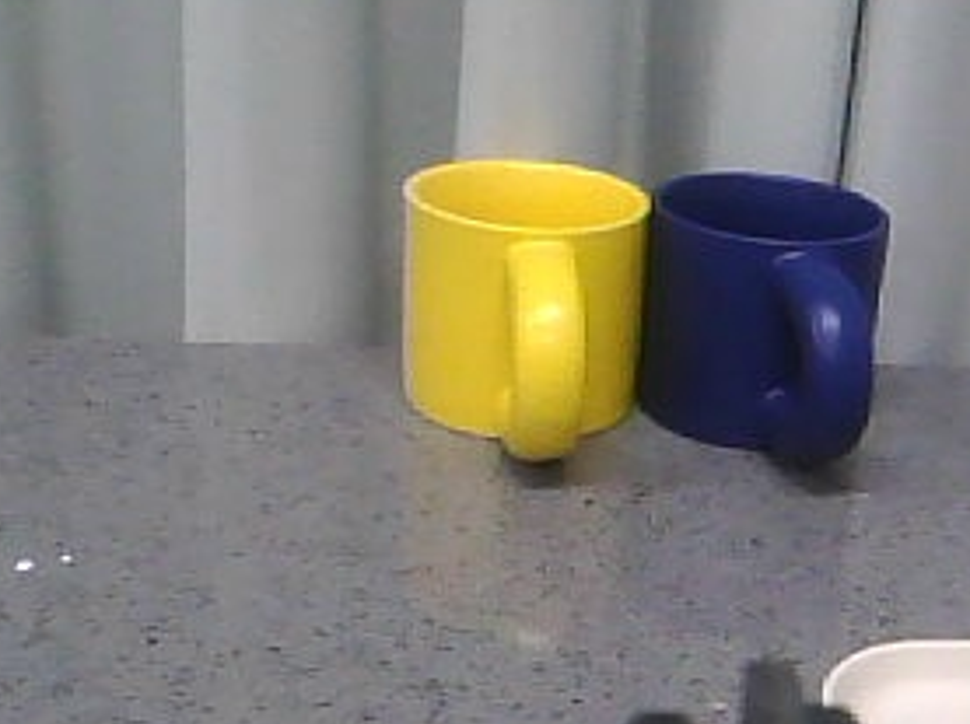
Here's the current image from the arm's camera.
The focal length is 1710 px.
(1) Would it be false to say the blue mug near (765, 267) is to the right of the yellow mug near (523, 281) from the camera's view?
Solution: no
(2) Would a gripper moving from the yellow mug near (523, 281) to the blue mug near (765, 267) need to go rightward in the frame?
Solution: yes
